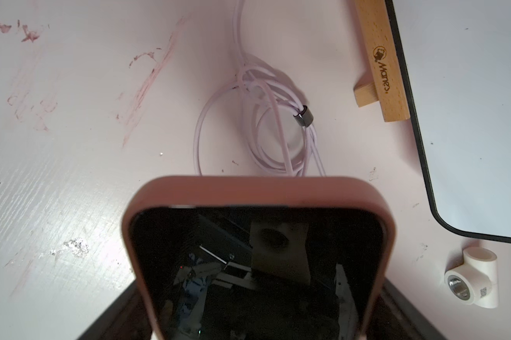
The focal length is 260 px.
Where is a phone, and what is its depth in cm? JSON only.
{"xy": [244, 305], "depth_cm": 8.9}
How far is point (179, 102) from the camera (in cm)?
21.8
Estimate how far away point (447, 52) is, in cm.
19.9
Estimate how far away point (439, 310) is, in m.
0.360
